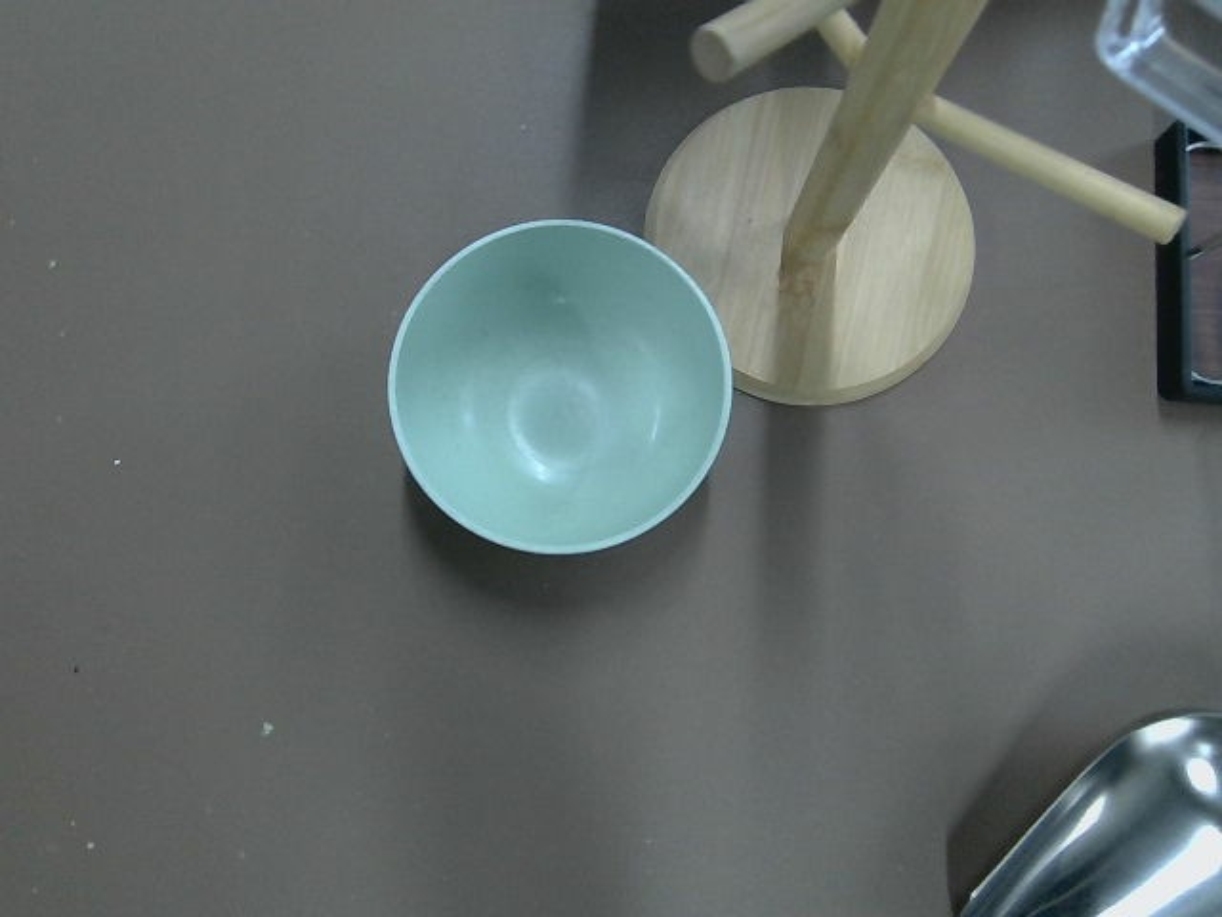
- Would you mind estimating how wide the green bowl is?
[a] 133 mm [b] 231 mm
- a
